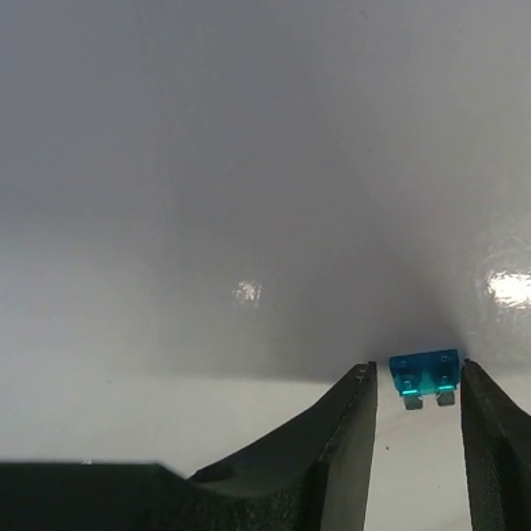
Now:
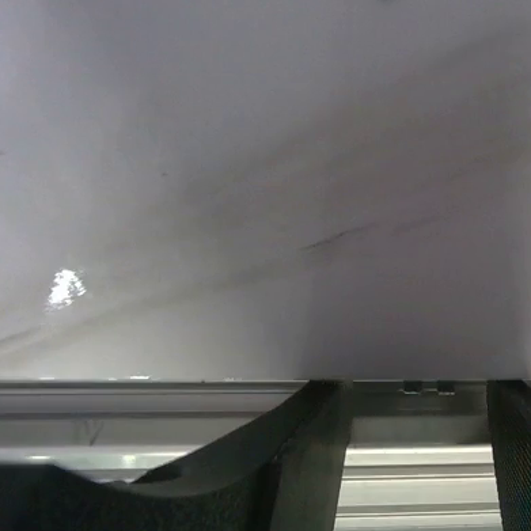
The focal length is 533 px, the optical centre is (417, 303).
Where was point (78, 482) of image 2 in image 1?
on the gripper
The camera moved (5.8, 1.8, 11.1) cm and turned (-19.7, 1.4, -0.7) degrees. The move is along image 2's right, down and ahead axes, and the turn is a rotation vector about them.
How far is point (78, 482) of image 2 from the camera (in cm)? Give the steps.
Match in image 1: it moves with the camera, so can't triangulate
Depth ≈ 3.9 cm
